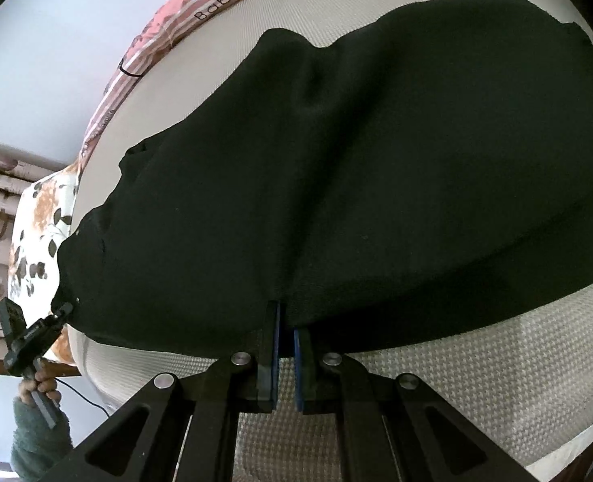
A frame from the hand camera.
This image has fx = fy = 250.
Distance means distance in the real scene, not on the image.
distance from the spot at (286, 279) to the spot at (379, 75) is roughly 12.0 cm
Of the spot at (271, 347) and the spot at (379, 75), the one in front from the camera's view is the spot at (271, 347).
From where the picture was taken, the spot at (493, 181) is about 8.1 cm away.
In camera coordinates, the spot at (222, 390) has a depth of 6.3 cm.
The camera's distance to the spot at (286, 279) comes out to 11.9 cm.
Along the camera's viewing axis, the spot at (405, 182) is 10.1 cm out.
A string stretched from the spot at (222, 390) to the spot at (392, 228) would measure 8.8 cm.
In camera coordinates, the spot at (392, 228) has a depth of 10.0 cm.
